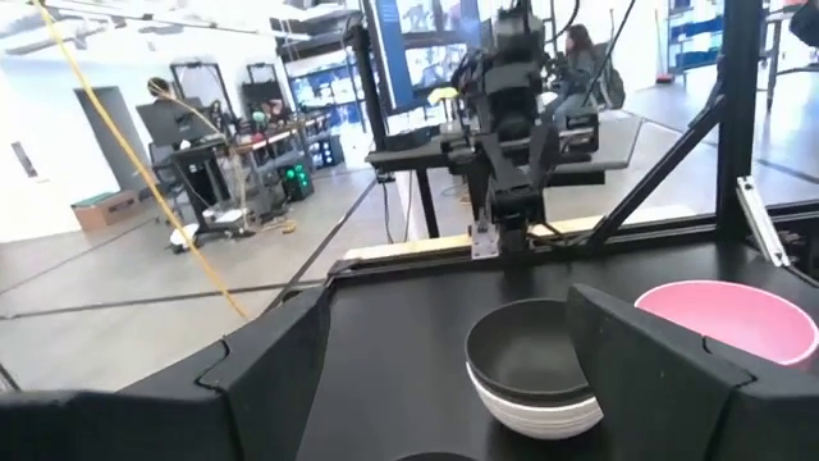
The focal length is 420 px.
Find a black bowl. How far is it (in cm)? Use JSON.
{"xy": [521, 357], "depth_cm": 46.3}
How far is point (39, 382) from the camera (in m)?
2.359
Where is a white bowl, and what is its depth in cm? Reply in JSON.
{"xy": [547, 423], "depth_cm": 35.3}
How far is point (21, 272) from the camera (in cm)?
443.3
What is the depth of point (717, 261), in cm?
63.8
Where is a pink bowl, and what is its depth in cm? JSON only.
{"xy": [737, 314], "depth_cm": 45.3}
